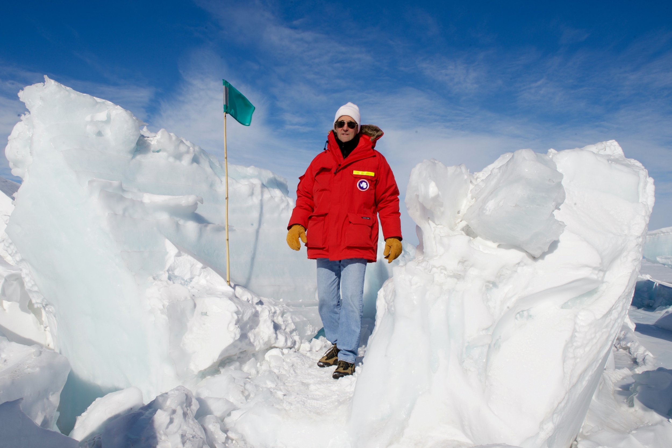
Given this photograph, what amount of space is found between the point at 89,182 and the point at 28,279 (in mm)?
1157

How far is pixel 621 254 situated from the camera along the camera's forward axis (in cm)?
198

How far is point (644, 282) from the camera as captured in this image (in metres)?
6.75

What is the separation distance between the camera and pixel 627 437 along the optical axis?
1.81 meters

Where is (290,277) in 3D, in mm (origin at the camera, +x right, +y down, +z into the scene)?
(-470, 554, 4070)

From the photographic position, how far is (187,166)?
396 cm

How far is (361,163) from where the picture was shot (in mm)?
2693

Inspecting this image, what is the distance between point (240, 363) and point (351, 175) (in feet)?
5.00

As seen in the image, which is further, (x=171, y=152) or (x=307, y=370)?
(x=171, y=152)

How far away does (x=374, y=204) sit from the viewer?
2.80 m

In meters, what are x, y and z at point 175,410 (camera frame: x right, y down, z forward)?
(-0.75, 0.87, 1.83)

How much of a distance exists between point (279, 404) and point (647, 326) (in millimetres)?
5349

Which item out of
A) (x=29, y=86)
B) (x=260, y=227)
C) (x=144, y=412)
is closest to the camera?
(x=144, y=412)

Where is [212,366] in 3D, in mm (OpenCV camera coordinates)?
(-821, 950, 2600)

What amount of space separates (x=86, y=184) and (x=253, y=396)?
206cm

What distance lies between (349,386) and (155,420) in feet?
3.66

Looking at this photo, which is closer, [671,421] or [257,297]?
[671,421]

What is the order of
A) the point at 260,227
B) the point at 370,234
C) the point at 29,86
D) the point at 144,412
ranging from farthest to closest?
the point at 260,227 → the point at 29,86 → the point at 370,234 → the point at 144,412

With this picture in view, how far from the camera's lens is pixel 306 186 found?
2965 millimetres

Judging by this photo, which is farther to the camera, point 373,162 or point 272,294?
point 272,294

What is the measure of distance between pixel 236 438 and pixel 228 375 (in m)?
0.56

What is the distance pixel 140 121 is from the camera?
3.50m

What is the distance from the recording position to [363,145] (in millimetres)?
2727
